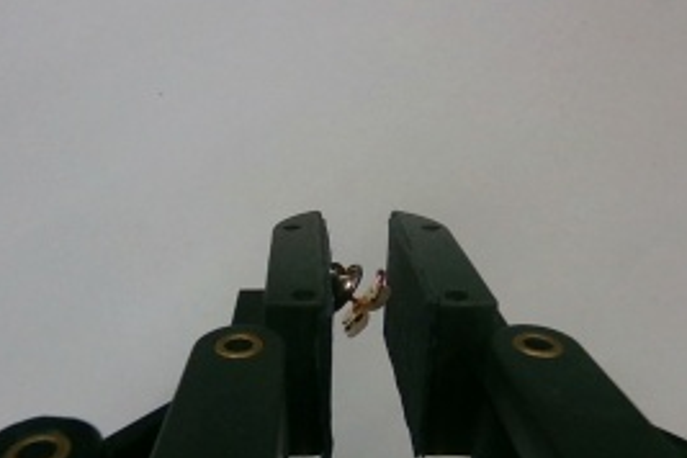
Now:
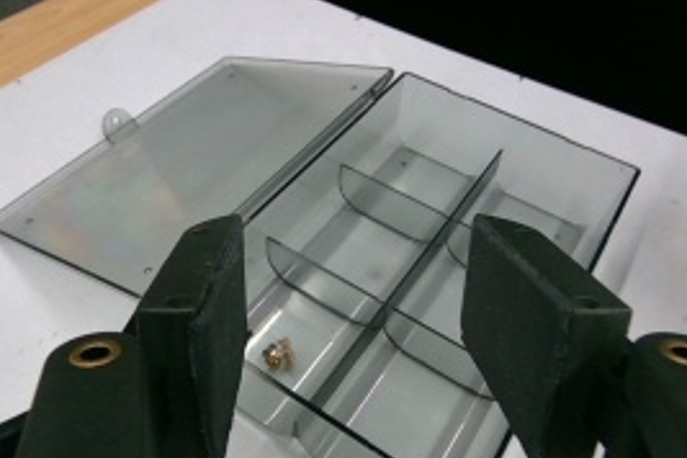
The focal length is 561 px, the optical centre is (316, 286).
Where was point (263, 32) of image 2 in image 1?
out of view
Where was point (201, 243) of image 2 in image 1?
on the gripper
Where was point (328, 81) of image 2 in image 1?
out of view
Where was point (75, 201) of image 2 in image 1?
out of view
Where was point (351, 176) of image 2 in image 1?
out of view
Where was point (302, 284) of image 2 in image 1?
out of view
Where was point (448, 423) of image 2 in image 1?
out of view
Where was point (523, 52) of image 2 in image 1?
out of view
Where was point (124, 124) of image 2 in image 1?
out of view
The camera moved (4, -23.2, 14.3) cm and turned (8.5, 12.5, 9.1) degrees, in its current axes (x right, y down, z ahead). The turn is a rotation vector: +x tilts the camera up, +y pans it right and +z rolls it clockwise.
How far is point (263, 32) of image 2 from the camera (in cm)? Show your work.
In image 1: out of view, so can't triangulate
Estimated depth: about 39.4 cm
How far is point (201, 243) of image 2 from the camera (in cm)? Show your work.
In image 1: it moves with the camera, so can't triangulate
Estimated depth: about 9.9 cm
